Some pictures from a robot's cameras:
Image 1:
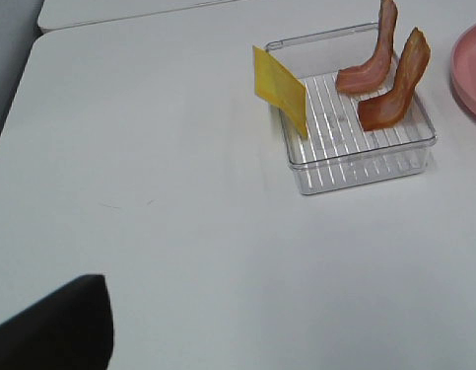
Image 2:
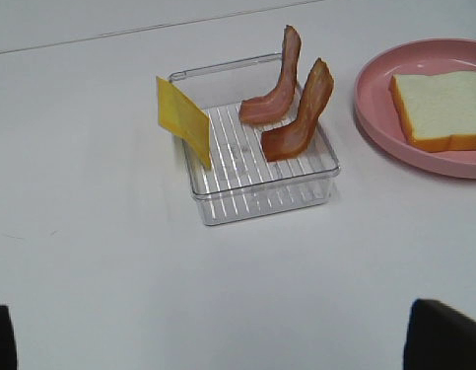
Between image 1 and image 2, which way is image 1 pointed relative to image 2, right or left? left
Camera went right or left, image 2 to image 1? left
